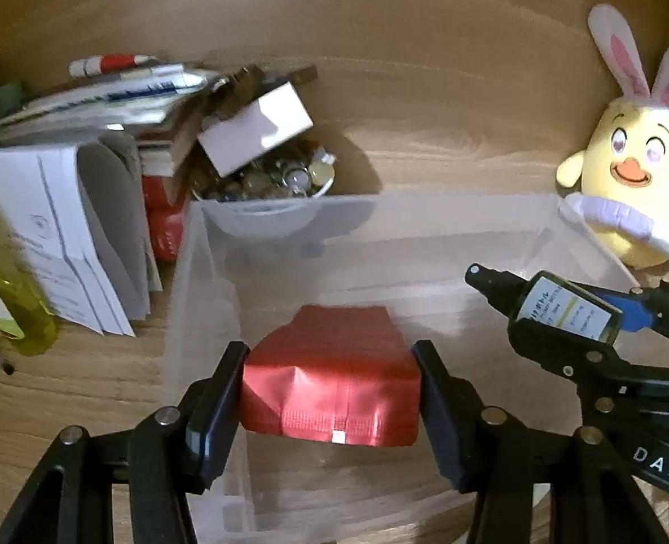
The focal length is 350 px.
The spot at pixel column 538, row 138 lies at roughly 31 cm from the camera.
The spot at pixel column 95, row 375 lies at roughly 17 cm from the camera.
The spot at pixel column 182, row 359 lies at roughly 11 cm from the camera.
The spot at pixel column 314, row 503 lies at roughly 14 cm from the camera.
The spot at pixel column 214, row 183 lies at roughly 22 cm from the camera.
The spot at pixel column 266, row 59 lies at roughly 24 cm from the camera.
